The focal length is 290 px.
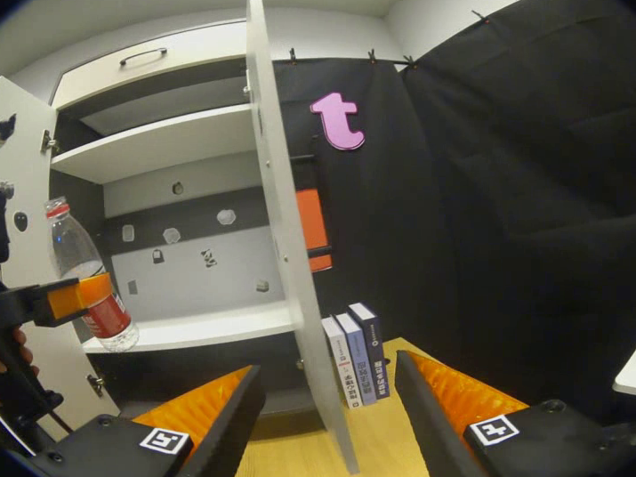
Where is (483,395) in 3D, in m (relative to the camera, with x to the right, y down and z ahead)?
(0.067, 0.071, 0.084)

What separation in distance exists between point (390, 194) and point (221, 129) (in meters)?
0.800

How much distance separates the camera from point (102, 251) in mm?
679

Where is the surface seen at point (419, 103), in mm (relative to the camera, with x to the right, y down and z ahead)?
(505, -765, 1211)

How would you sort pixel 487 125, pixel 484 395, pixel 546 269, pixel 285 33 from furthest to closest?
pixel 285 33 > pixel 487 125 > pixel 546 269 > pixel 484 395

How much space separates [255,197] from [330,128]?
553 mm

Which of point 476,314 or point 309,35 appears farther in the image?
point 309,35

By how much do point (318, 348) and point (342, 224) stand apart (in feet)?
2.896

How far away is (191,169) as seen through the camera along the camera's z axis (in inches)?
30.81

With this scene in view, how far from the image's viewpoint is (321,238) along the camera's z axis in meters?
1.099

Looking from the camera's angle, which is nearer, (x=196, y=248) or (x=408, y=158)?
(x=196, y=248)

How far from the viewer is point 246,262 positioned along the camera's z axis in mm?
823

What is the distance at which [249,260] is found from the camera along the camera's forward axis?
82.4 centimetres

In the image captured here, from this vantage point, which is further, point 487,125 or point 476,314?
point 476,314

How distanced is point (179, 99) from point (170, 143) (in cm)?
19.1

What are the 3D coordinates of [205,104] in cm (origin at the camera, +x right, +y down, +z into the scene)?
(-33.3, -45.3, 71.3)

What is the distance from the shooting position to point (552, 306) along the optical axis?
75.8 centimetres

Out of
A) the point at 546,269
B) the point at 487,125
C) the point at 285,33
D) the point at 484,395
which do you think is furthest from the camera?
the point at 285,33

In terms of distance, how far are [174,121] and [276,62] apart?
93.5 cm

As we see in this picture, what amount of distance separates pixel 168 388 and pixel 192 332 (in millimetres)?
286

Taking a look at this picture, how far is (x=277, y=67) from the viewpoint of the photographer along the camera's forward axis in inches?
43.48

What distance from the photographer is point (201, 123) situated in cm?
51.4

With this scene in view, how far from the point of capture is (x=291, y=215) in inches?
10.36
